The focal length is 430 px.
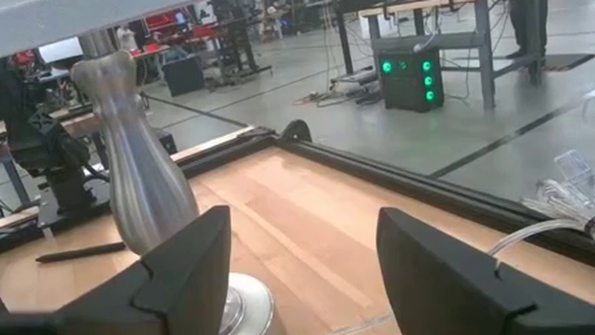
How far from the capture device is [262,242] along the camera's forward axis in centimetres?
49.8

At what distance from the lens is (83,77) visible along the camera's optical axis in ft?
0.82

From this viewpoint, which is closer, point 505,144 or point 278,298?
point 278,298

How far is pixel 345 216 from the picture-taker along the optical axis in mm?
514

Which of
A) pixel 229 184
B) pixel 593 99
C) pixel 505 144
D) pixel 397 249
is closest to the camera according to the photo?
pixel 397 249

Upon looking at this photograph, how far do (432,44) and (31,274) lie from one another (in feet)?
10.79

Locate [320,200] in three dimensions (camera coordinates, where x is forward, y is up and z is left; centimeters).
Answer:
(56.9, -4.2, -2.9)

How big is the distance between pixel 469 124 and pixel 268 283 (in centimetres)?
282.7

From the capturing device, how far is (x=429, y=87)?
3401mm

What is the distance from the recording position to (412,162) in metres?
2.60

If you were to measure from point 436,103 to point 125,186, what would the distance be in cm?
345.3

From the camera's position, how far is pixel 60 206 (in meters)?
0.68

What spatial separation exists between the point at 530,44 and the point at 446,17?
2.307ft

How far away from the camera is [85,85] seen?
0.828ft

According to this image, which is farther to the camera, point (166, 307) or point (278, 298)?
point (278, 298)

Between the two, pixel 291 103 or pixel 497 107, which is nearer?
pixel 497 107

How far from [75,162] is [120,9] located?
0.60 meters

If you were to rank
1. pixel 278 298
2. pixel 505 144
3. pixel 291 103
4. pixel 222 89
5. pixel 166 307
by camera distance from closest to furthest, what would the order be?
pixel 166 307, pixel 278 298, pixel 505 144, pixel 291 103, pixel 222 89

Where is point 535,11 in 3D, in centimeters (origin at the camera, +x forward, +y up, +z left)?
(336.9, 118.9, -180.9)

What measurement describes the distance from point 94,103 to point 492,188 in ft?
7.10

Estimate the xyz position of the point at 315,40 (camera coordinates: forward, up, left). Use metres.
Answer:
(5.030, 1.477, -0.202)

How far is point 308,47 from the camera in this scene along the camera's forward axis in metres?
5.10

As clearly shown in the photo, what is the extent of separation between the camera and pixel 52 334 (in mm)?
33
